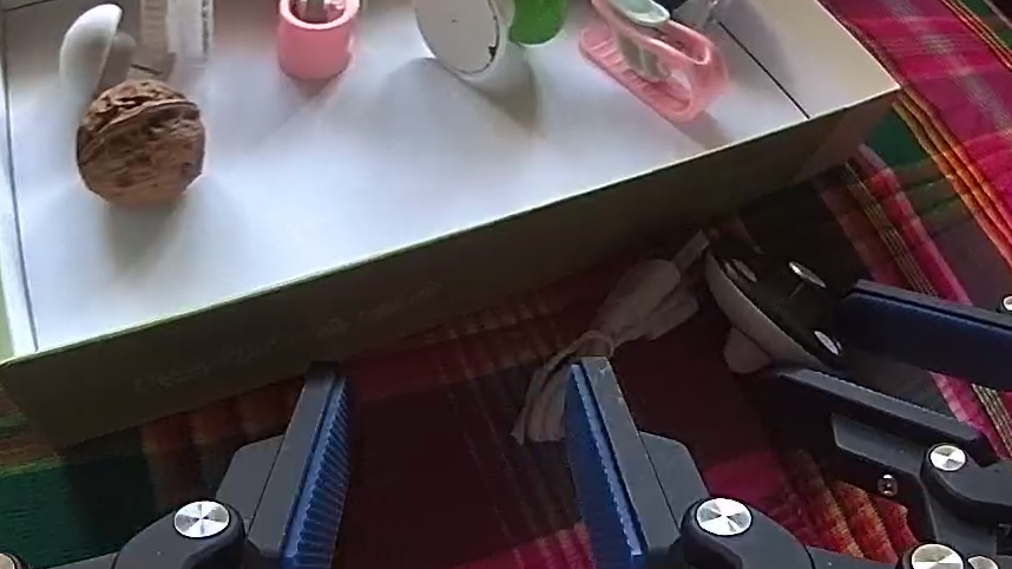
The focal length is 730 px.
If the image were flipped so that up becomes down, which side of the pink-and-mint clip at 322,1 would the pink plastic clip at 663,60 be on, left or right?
right
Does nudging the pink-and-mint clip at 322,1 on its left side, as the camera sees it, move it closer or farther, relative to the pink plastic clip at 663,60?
closer
